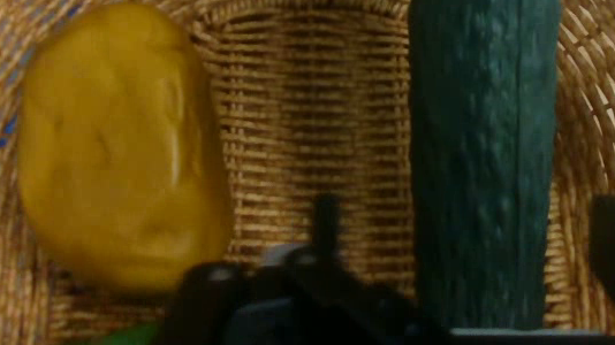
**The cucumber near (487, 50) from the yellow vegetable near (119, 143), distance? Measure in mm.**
Close to 107 millimeters.

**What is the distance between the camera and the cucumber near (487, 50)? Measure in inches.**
About 6.7 inches from the camera.

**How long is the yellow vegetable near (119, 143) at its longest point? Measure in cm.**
Roughly 8.7 centimeters.

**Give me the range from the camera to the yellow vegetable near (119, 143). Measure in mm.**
That's 201 millimeters.

